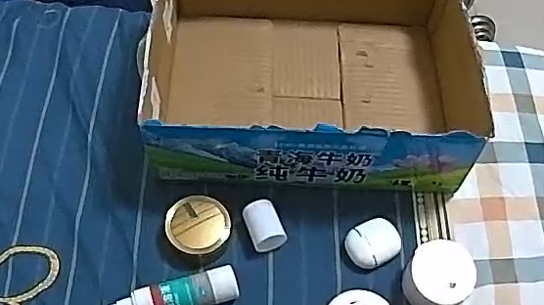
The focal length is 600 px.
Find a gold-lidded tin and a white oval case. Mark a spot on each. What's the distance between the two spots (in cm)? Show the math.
Gold-lidded tin: pixel (198, 225), depth: about 58.7 cm
White oval case: pixel (372, 244), depth: about 58.6 cm
Gap across the image: about 17.3 cm
Depth gap = 58.7 - 58.6 = 0.1 cm
Total distance = sqrt(gap across the image^2 + depth gap^2) = sqrt(17.3^2 + 0.1^2) = 17.3 cm
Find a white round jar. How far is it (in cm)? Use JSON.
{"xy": [437, 279], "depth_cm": 55.3}
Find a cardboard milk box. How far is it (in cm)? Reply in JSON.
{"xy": [313, 144], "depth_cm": 54.4}
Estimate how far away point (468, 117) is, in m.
0.58
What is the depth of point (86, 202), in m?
0.62
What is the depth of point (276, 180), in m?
0.62
